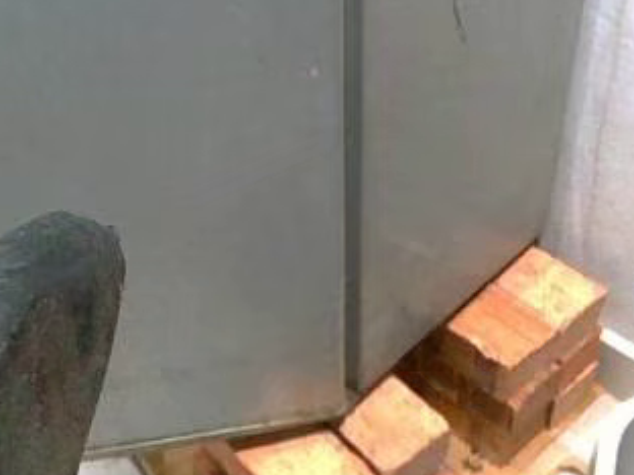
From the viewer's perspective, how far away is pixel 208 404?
0.772 meters

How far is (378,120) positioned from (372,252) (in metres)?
0.136

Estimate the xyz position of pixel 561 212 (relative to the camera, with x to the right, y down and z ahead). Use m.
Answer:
(0.302, -0.032, 1.008)

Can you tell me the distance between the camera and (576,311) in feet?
3.038

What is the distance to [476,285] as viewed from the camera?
92.7 centimetres

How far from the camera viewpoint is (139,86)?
0.564 metres

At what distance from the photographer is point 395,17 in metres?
0.594

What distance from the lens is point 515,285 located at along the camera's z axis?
95.9cm

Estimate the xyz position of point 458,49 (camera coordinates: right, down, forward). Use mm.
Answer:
(119, -160, 686)

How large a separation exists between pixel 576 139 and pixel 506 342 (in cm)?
25.3

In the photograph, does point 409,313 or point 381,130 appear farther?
point 409,313

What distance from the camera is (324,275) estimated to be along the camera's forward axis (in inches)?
27.58

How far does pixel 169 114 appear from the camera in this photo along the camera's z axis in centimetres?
58.3

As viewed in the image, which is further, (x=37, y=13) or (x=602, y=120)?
(x=602, y=120)

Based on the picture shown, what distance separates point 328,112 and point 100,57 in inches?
6.52

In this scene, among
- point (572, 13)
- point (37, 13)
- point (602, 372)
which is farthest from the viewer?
point (602, 372)

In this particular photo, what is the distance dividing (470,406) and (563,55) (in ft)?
1.339

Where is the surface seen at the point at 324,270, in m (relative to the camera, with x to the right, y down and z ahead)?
(0.006, 0.028, 0.697)

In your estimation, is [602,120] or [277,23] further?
[602,120]

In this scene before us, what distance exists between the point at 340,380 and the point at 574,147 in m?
0.407

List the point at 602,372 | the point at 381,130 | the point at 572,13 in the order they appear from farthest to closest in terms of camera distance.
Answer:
the point at 602,372
the point at 572,13
the point at 381,130

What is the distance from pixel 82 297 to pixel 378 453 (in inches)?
29.16

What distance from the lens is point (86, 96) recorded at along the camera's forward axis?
1.831 feet
